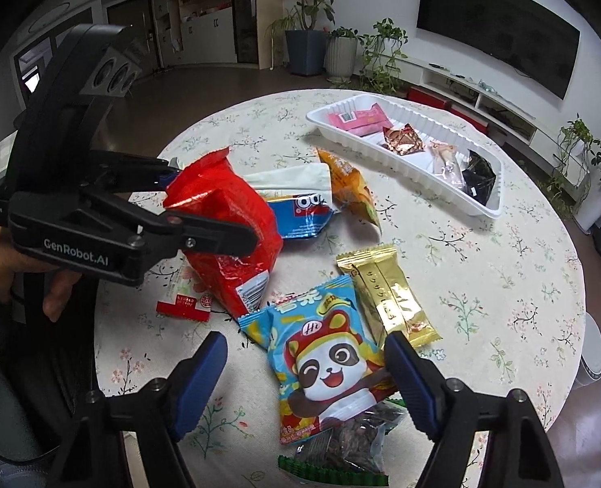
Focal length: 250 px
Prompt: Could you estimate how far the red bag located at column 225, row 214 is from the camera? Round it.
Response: It's about 0.12 meters away.

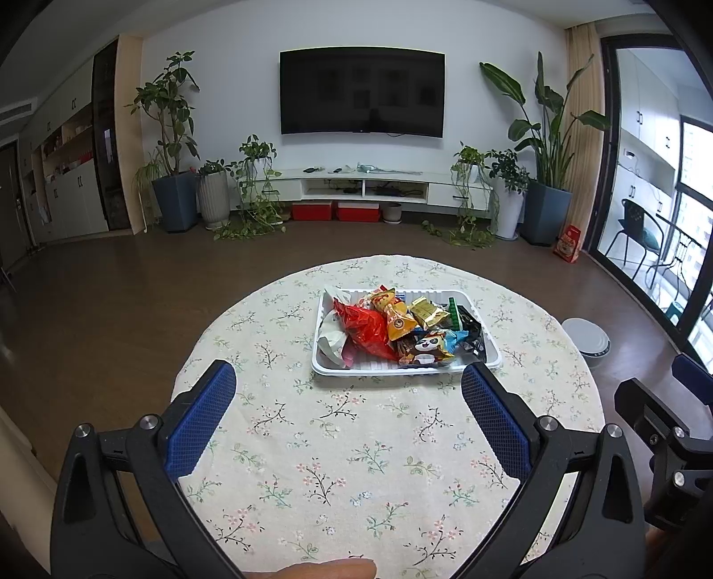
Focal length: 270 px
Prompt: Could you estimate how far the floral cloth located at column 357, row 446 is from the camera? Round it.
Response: It's about 0.28 meters away.

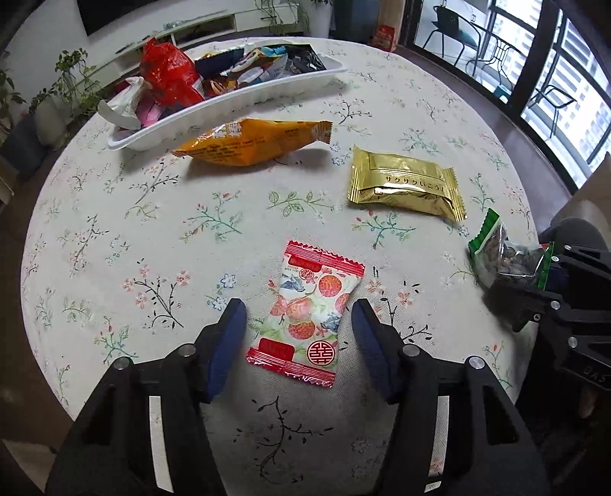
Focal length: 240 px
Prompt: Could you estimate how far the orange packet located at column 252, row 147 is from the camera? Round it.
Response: It's about 0.18 meters away.

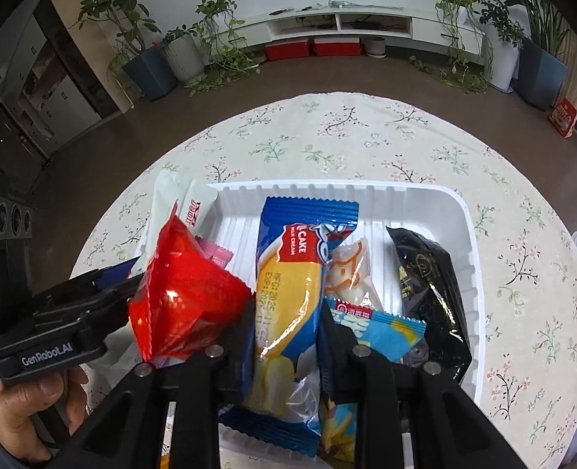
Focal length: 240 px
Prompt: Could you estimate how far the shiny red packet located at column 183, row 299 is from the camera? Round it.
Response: It's about 0.10 meters away.

